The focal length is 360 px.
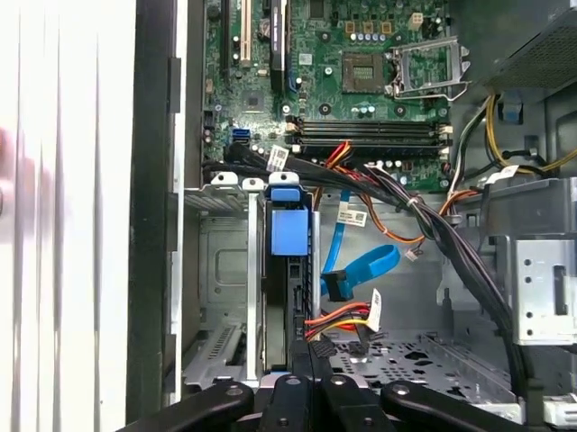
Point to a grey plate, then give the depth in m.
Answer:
(406, 355), 0.313 m

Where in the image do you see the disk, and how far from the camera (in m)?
(290, 236), 0.206 m

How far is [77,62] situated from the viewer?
0.366m

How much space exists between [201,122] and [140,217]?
180 millimetres

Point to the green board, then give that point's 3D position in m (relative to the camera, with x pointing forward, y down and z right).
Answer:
[361, 72], at (0.356, -0.147, 0.075)

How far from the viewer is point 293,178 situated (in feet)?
0.676

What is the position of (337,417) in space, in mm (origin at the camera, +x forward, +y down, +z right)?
(93, 52, 13)

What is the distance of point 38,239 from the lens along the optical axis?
358 millimetres

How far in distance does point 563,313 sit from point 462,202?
0.138m

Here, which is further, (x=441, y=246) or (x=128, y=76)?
(x=128, y=76)

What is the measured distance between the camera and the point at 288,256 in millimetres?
210

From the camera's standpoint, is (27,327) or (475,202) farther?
(27,327)

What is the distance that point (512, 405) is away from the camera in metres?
0.202

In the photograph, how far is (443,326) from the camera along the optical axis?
1.180ft

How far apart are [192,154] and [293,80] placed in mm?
132

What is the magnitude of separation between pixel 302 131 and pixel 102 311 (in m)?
0.268

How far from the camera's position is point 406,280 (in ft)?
1.191

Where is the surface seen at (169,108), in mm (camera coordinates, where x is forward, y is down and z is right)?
(193, -60, -63)

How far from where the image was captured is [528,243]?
20.5 centimetres

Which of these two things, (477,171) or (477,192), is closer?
(477,192)
